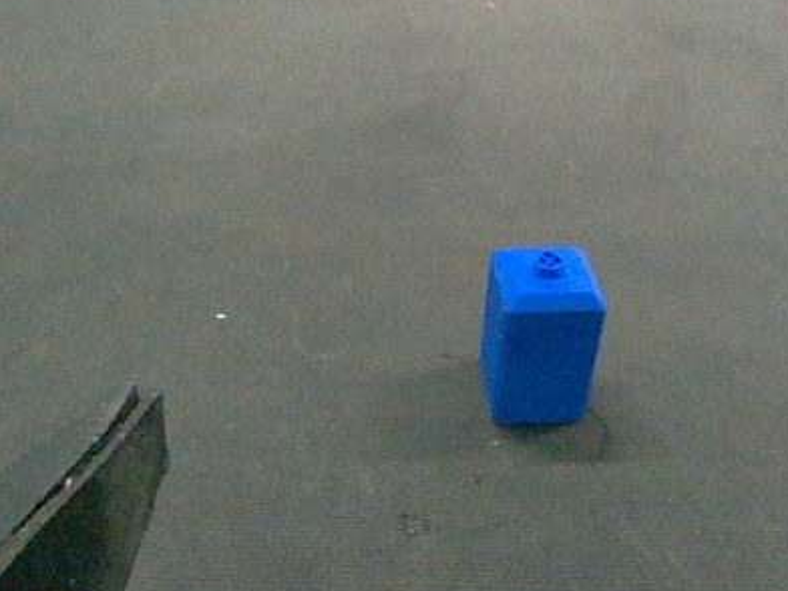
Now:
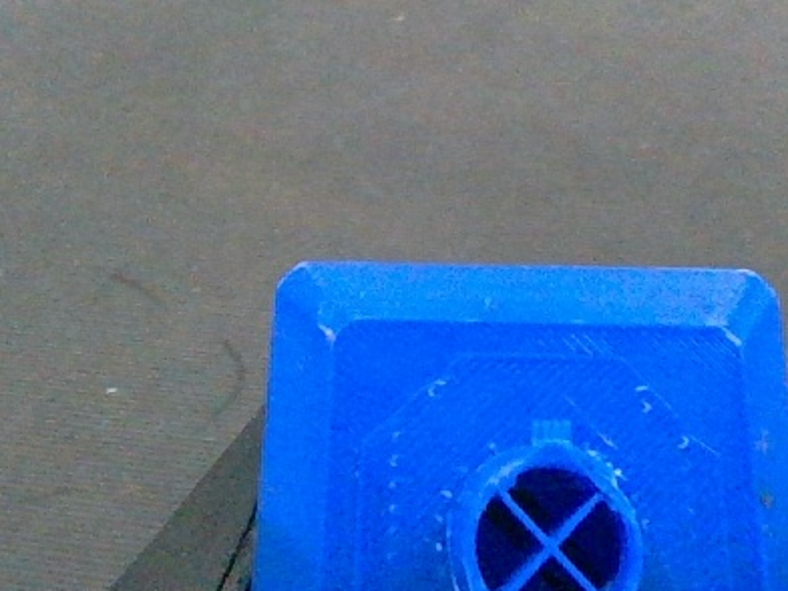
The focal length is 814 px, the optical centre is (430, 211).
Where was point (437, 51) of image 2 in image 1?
[614, 185]
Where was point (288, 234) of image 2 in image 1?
hidden
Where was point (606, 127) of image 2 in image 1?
[783, 238]
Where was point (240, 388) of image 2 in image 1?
[616, 433]
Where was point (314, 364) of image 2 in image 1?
moved
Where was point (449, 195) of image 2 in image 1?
[693, 287]
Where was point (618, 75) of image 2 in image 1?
[768, 202]
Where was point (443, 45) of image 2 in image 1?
[615, 181]
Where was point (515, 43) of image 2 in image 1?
[672, 180]
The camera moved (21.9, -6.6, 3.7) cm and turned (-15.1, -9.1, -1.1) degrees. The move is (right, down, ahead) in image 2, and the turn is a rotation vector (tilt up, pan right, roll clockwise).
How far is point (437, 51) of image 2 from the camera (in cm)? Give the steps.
In image 1: (614, 185)
Lens distortion: small
With the camera's turn undone = (614, 185) rotated by (15.1, 9.1, 1.1) degrees = (772, -39)
Parallax in x = 772 − 437 = 335 px
Pixels from centre = 772 − 430 = 342 px
Depth = (focal length × move right − pixels from centre × move ahead) / parallax = (814 × 21.9 − 342 × 3.7) / 335 = (17826.6 − 1265.4) / 335 = 16561.2 / 335 = 49.4 cm
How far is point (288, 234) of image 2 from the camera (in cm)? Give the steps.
In image 1: hidden, so can't triangulate
Depth by eye ≈ 38.9 cm
